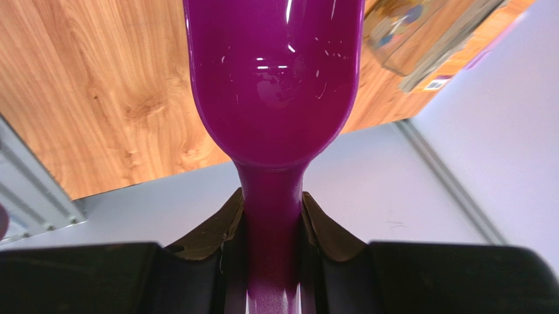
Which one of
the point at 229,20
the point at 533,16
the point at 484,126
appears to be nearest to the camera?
the point at 229,20

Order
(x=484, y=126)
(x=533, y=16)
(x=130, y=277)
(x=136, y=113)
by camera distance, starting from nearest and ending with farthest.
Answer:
(x=130, y=277), (x=136, y=113), (x=533, y=16), (x=484, y=126)

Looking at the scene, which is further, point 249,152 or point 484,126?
point 484,126

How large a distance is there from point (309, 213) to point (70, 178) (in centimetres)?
36.3

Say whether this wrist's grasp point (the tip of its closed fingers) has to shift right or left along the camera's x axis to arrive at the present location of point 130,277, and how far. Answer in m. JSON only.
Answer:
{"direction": "left", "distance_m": 0.016}

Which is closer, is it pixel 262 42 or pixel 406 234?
pixel 262 42

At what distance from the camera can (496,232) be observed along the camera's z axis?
0.606m

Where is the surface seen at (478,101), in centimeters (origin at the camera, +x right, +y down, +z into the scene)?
(41.8, -11.2, 57.4)

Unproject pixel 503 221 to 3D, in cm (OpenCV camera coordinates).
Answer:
(48.0, 13.8, 58.9)

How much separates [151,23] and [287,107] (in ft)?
0.649

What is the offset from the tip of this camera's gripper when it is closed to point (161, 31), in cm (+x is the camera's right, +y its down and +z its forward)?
(-9.8, -12.5, 9.1)

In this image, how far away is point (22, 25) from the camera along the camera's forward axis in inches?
7.65

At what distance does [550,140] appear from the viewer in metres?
0.489

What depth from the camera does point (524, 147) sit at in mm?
526

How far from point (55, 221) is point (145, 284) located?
488mm

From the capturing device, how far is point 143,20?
0.226 m

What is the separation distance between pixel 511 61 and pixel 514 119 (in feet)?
0.356

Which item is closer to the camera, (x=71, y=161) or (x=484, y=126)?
(x=71, y=161)

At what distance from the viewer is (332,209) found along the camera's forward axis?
1.878 feet

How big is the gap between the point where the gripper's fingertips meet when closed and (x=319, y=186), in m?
0.454

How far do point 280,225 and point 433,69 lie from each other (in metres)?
0.465

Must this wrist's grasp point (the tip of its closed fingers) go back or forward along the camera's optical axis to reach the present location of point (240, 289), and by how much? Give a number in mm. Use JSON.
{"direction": "back", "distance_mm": 56}

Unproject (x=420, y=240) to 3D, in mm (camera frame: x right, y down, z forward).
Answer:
(298, 174, 578)

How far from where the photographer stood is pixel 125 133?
323 mm

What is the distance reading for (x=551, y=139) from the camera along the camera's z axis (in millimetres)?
489

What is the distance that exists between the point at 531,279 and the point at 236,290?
0.237ft

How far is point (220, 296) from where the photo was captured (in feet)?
0.209
